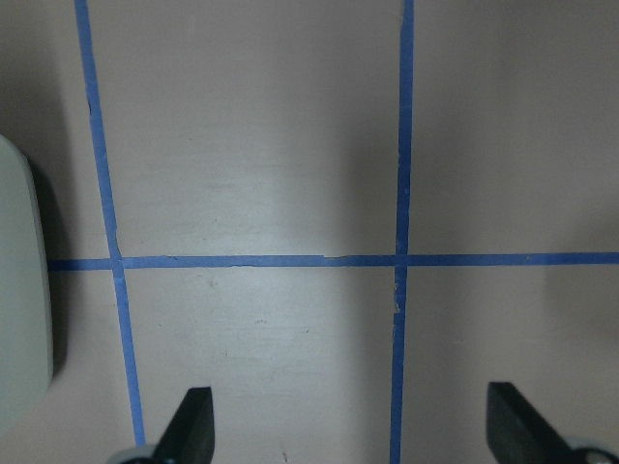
**Which of the two, the spot at <103, 418> or the spot at <471, 250>, is further from the camera? Answer in a sentence.**
The spot at <103, 418> sits farther back.

**Is the spot at <157, 335> less than 19 centimetres out from the lens? Write 1 for yes and 0 for no.**
0

**Could you estimate how far the spot at <528, 96> is from the camera in centimeters? Tell me briefly.**
Depth: 33.4 centimetres.

**How far is the spot at <471, 250> from the spot at <325, 210> in centimeters? Tell me briefly.**
Approximately 12.3 centimetres.

**How far does the camera sit from the spot at <325, 210> in centimeters? Tell me briefly.**
Maybe 36.3 centimetres.

**Are the camera and the spot at <284, 290> more than 70 centimetres apart? Write 1 for yes and 0 for no.**
0

**Compute the depth of the spot at <297, 203> in camera coordinates. Give it in centimeters. Tell me briefly.**
Estimated at 36.3 centimetres.

